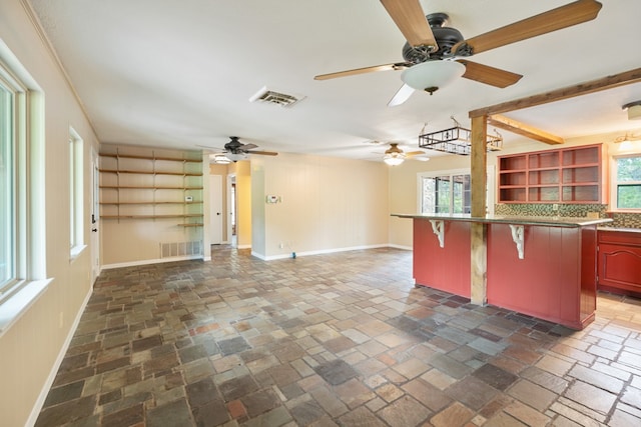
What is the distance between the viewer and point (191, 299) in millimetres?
4012

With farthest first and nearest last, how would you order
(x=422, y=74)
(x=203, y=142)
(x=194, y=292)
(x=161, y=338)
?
(x=203, y=142) → (x=194, y=292) → (x=161, y=338) → (x=422, y=74)

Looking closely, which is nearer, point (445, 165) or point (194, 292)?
point (194, 292)

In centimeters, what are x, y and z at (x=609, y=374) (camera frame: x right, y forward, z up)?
(220, 227, -123)

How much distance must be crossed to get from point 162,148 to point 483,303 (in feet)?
21.6

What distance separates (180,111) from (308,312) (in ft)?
9.71

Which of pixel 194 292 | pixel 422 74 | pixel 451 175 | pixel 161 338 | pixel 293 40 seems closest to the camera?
pixel 422 74

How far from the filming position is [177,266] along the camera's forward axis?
6.05 m

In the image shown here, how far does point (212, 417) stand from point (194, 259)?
541cm

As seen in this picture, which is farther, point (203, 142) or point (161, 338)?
point (203, 142)

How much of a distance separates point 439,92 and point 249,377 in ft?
10.5

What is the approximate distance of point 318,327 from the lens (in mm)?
3111

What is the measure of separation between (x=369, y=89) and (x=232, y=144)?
299cm

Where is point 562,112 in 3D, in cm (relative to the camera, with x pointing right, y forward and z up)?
(309, 381, 129)

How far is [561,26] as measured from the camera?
148 cm

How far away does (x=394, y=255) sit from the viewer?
7.30 metres

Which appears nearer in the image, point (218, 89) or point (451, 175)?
point (218, 89)

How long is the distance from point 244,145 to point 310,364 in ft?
13.0

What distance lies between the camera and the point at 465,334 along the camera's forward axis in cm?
294

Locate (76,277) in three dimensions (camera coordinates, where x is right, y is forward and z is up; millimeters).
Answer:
(-2673, 3262, -703)

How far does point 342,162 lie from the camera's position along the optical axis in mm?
7953

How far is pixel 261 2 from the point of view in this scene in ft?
5.65

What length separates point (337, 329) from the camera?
3.06m
